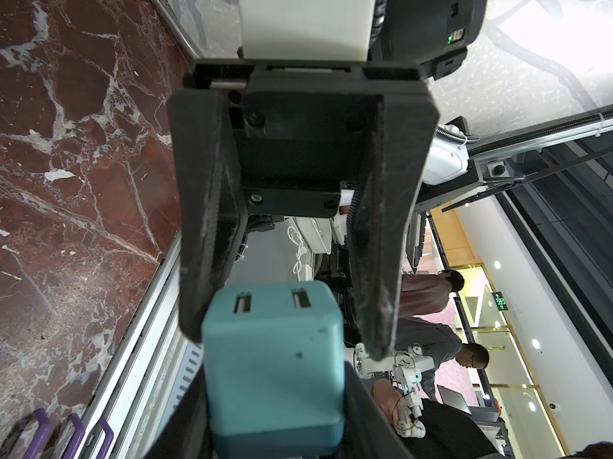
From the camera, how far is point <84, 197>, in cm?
26.8 centimeters
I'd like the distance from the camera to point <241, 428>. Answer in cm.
7.3 centimeters
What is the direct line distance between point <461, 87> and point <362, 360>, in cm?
82.6 centimeters
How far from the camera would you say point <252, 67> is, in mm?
105 millimeters
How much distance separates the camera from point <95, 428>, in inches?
9.5 inches
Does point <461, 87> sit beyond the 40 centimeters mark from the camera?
yes
